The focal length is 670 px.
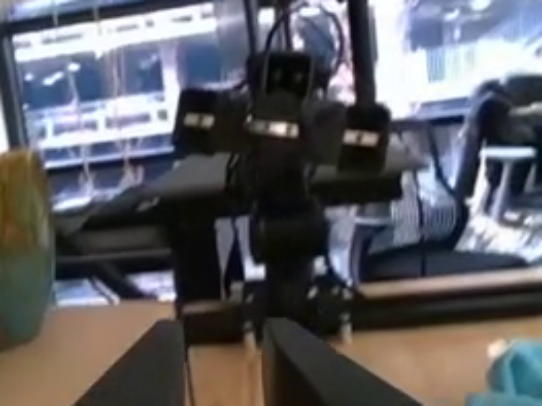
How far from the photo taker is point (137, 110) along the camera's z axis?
4.00m

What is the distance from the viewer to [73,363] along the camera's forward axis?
1.127ft

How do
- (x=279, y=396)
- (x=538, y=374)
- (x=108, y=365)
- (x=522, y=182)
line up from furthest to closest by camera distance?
(x=522, y=182)
(x=538, y=374)
(x=108, y=365)
(x=279, y=396)

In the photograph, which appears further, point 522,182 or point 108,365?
point 522,182

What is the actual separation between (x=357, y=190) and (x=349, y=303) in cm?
34.2

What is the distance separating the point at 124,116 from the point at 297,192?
342.8cm

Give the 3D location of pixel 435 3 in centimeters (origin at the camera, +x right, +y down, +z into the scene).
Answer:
(89.5, -111.1, 396.3)

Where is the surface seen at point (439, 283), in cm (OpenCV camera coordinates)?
(21.2, 10.5, 90.1)

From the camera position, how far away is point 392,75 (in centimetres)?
403.0

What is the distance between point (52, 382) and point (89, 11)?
3893 millimetres

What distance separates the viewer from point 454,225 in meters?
3.04

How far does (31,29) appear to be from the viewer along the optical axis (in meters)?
3.91

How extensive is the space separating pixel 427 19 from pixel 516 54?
52.4 centimetres

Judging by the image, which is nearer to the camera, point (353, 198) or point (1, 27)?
point (353, 198)

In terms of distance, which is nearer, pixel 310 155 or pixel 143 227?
pixel 310 155

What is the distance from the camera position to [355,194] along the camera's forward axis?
1.11 meters

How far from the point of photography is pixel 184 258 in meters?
1.12

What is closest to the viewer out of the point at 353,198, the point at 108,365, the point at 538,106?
the point at 108,365

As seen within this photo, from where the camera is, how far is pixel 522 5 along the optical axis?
3968 millimetres

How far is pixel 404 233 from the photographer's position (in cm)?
293.4

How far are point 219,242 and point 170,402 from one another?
1036 mm

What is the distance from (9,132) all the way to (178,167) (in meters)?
2.97

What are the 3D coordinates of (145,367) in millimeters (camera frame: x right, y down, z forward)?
(-16, 21, 82)
